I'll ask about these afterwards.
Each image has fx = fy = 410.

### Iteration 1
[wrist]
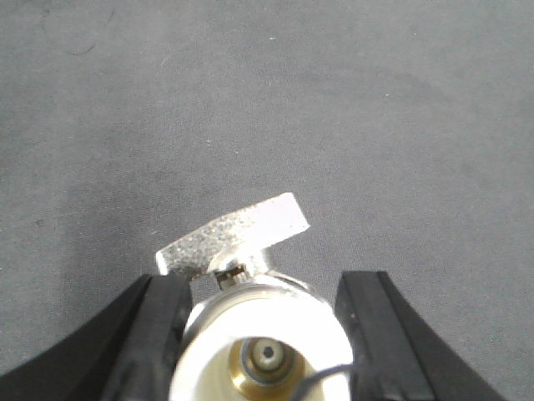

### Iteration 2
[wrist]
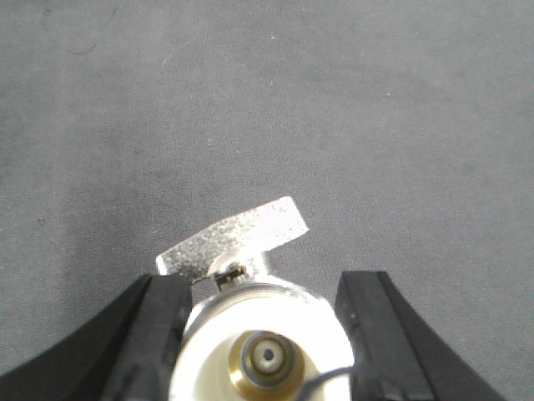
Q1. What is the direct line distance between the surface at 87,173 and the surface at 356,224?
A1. 0.312 m or so.

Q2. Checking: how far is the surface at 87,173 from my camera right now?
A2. Its depth is about 0.480 m.

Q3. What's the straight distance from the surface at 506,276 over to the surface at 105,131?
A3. Straight line: 0.473 m.

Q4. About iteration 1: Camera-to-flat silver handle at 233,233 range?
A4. 0.132 m or so.

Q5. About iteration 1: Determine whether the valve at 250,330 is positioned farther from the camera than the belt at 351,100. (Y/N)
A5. N.

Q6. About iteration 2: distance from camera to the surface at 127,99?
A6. It's about 0.520 m away.

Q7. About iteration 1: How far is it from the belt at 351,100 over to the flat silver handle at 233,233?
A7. Somewhere around 0.421 m.

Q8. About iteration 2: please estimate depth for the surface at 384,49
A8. It's about 0.549 m away.

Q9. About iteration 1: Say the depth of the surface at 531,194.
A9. Its depth is about 0.461 m.

